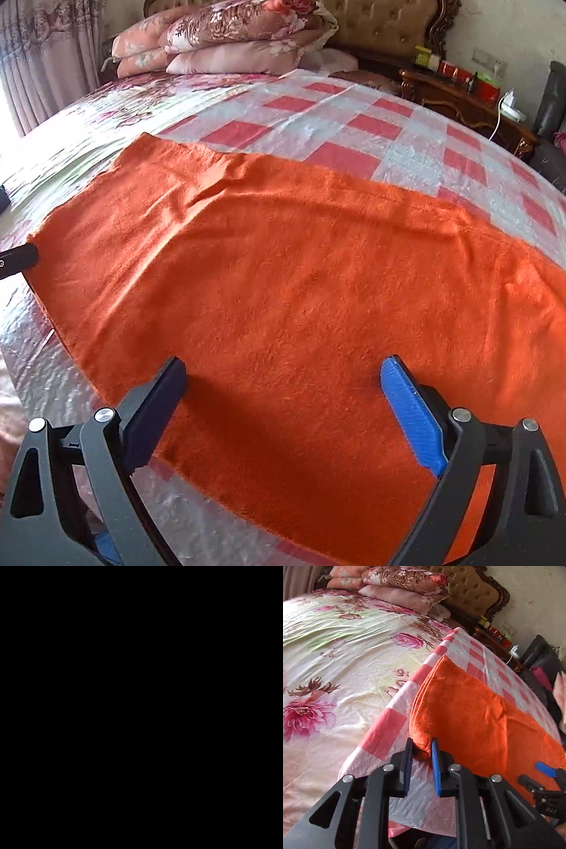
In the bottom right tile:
How far from the camera would you say the spot at 441,720 is? 0.151 metres
How far from the camera would you say the floral bedsheet @ 314,657 is? 0.257 metres
How far from the camera would you say the spot at 408,620 is? 0.617 metres
